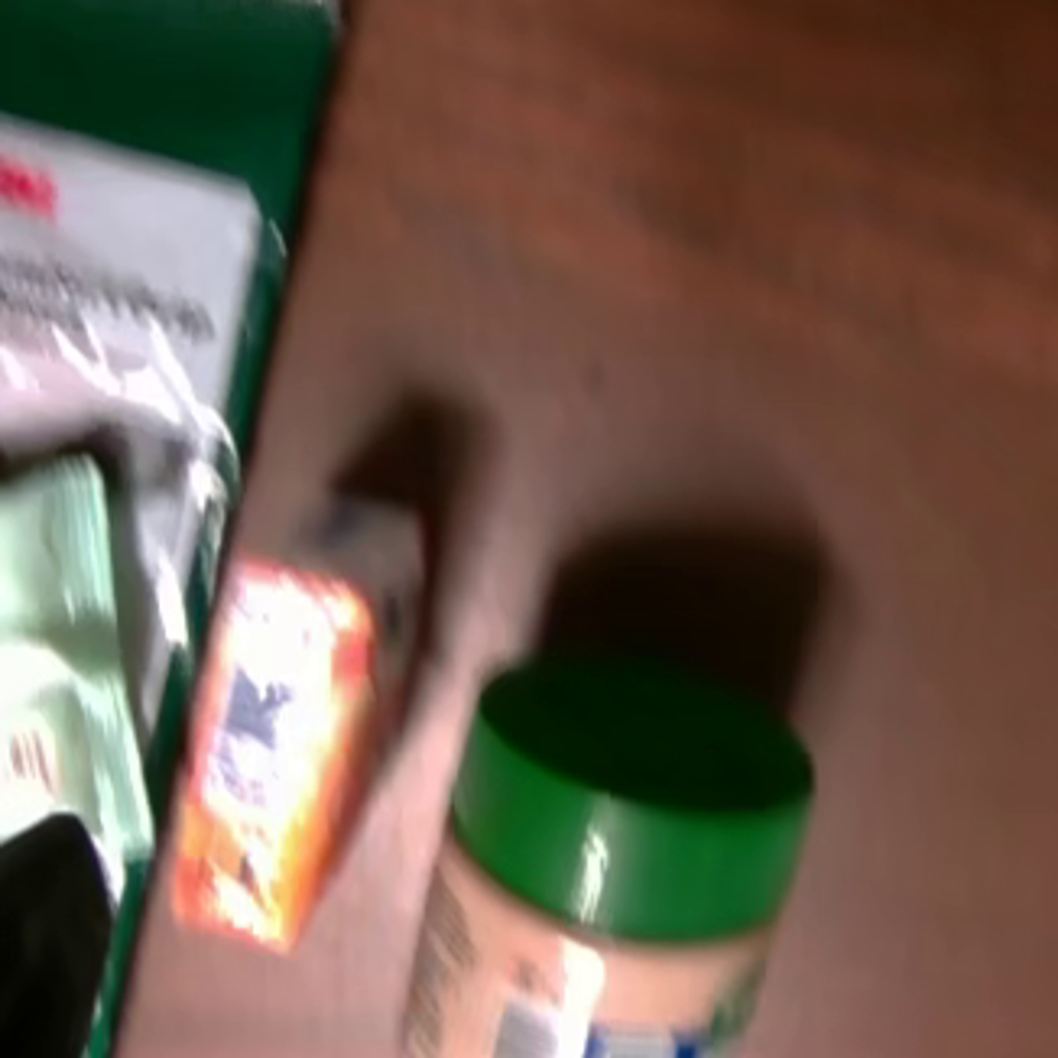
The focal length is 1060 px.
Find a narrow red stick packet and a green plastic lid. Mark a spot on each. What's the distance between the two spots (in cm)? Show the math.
Narrow red stick packet: pixel (296, 705), depth ≈ 18.5 cm
Green plastic lid: pixel (634, 780), depth ≈ 17.8 cm
Gap in the image plane ≈ 6.0 cm
Depth gap = 18.5 - 17.8 = 0.7 cm
Straight-line distance = sqrt(gap in the image plane^2 + depth gap^2) = sqrt(6.0^2 + 0.7^2) = 6.0 cm
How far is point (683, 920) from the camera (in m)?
0.174
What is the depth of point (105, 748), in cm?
22.6
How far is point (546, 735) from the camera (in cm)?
18.5
